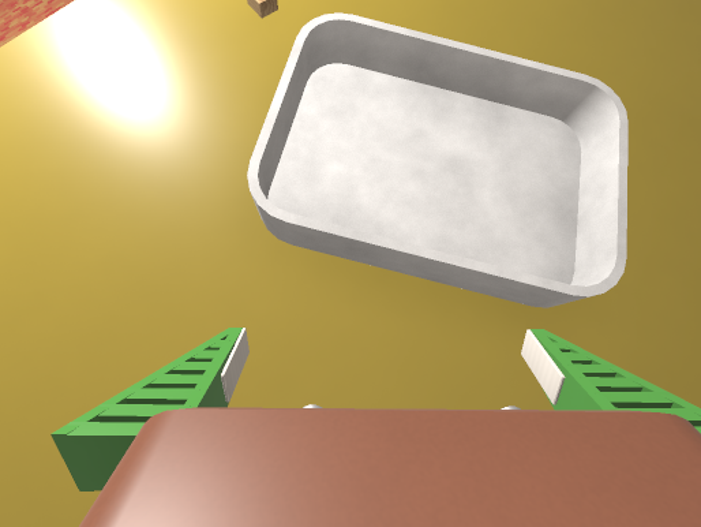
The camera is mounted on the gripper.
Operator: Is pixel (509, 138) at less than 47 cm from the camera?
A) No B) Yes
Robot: B
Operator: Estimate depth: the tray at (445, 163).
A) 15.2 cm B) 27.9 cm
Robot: B
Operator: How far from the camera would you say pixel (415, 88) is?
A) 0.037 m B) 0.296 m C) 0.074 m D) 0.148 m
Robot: B
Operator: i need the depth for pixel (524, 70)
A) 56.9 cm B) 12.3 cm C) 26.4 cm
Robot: C
